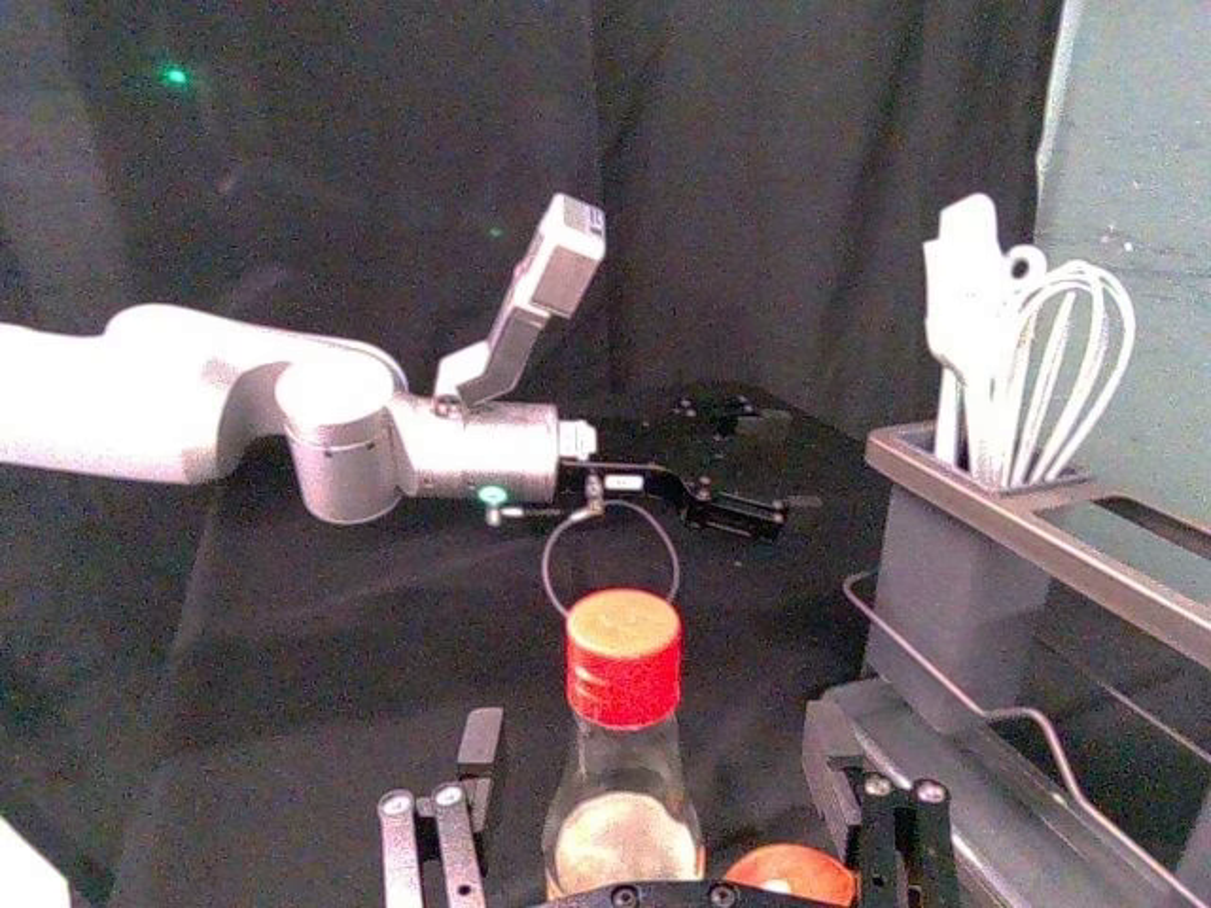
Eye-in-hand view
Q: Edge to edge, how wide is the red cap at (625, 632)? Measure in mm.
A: ~28 millimetres
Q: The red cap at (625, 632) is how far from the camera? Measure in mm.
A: ~187 millimetres
